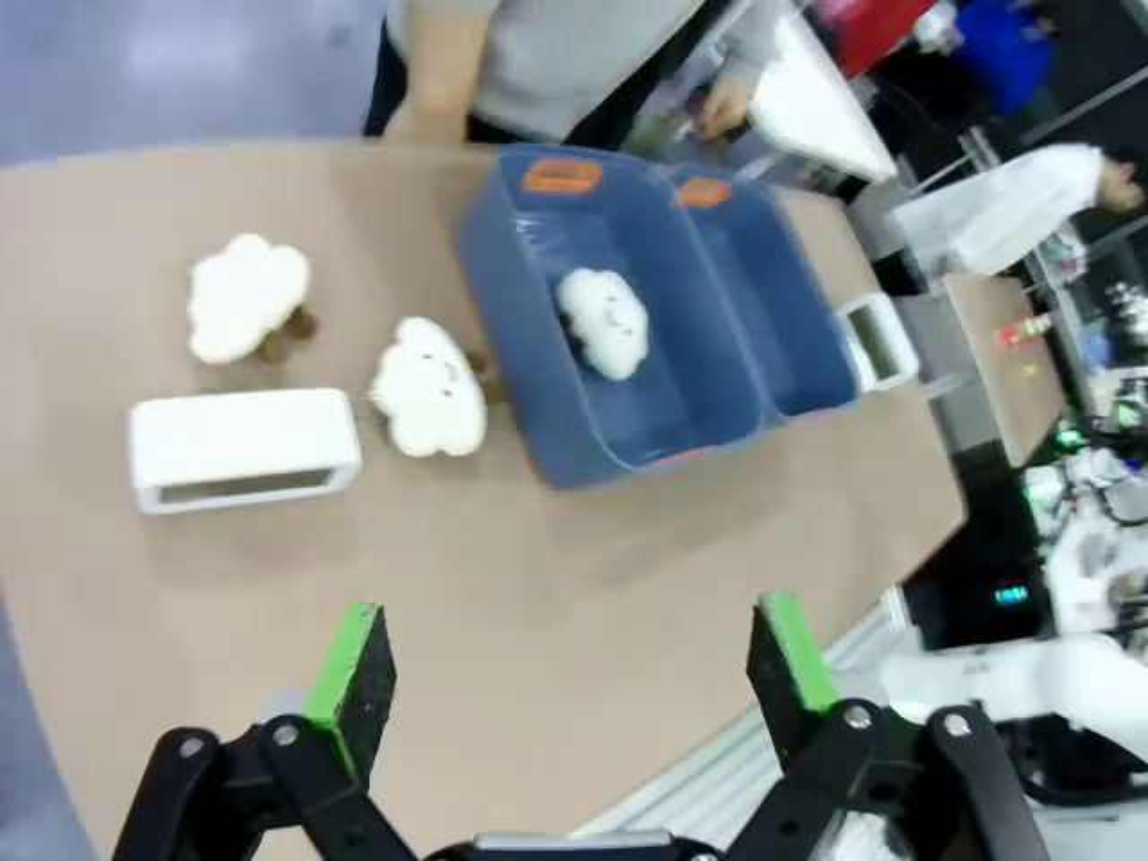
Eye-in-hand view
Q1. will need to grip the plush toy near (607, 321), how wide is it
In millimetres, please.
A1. Around 65 mm, I'd say.

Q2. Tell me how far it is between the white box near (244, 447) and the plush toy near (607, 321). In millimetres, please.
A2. I'd say 309 mm.

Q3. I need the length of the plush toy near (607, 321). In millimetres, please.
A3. It's 98 mm long.

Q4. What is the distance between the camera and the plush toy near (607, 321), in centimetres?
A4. 53.0 cm or so.

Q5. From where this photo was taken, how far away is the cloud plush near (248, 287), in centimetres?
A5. The camera is 38.7 cm from the cloud plush near (248, 287).

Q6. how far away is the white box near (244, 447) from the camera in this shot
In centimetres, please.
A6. I'd estimate 32.5 cm.

